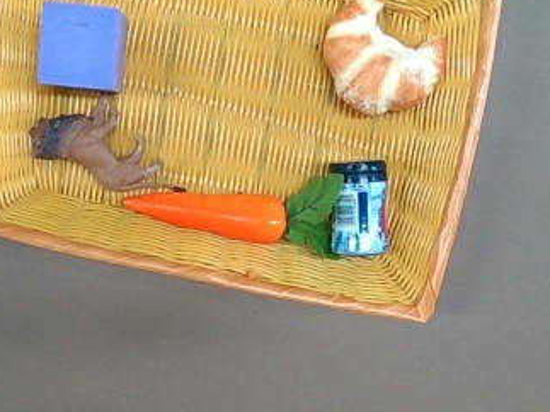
Estimate the distance that separates point column 538, row 397 and point column 535, row 317. I need it in millimeters. Reply in plain English.

The distance is about 78 millimeters.

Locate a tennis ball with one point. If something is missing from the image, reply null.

null

Camera distance of the purple cube? I need it in millimeters. Reply in plain English. If something is missing from the image, reply null.

The camera is 509 millimeters from the purple cube.

